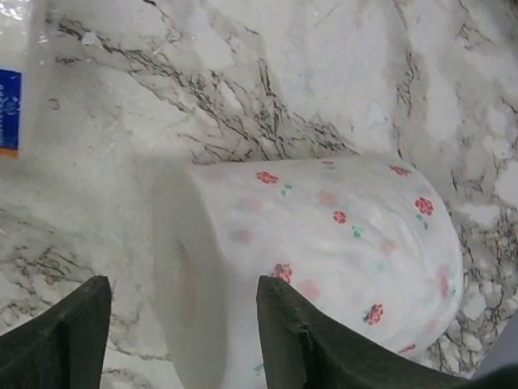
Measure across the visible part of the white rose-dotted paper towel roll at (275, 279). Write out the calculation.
Actual size: about 15.3 cm
Endpoints: (157, 285), (461, 271)
Apparent size = sqrt((461 - 157)^2 + (285 - 271)^2) = 304 px
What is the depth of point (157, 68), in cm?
24.4
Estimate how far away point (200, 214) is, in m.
0.18
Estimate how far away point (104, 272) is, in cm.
25.7
